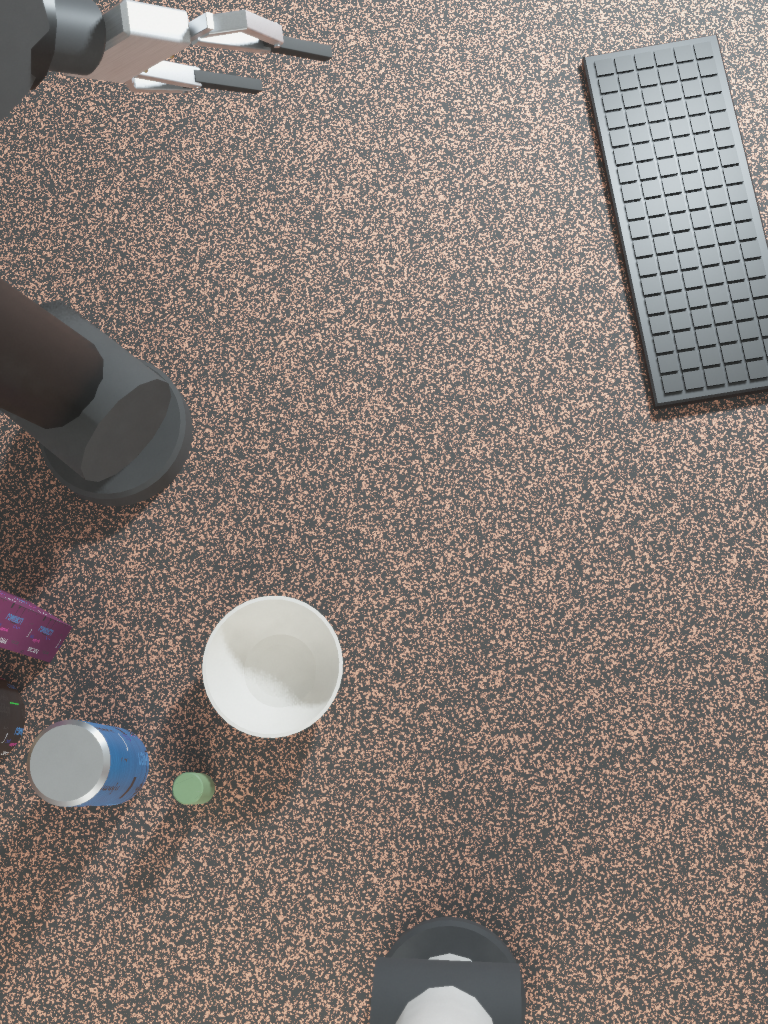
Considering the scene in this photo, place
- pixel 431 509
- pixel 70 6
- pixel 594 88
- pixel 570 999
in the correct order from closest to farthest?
1. pixel 70 6
2. pixel 570 999
3. pixel 431 509
4. pixel 594 88

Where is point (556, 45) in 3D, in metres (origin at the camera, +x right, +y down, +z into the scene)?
(0.169, -0.456, 1.163)

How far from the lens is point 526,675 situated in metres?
1.025

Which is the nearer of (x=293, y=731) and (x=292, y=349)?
(x=293, y=731)

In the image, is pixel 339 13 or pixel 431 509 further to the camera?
pixel 339 13

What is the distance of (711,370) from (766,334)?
60mm

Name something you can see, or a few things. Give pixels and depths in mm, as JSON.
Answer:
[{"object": "bowl", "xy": [272, 666], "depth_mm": 1038}, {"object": "cylinder", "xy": [193, 788], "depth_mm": 976}]

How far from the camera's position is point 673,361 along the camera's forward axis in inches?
41.83

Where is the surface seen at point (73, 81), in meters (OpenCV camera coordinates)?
(-0.312, -0.432, 1.192)

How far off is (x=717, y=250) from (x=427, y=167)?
284 millimetres

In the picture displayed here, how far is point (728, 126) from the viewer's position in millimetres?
1111

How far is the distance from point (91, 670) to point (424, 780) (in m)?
0.310

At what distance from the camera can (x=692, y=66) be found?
1128 millimetres

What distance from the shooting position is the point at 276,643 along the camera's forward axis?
41.05 inches

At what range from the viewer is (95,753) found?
91.4 cm

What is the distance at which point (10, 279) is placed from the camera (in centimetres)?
114.7

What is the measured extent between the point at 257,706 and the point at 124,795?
132 mm

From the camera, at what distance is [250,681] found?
3.400ft
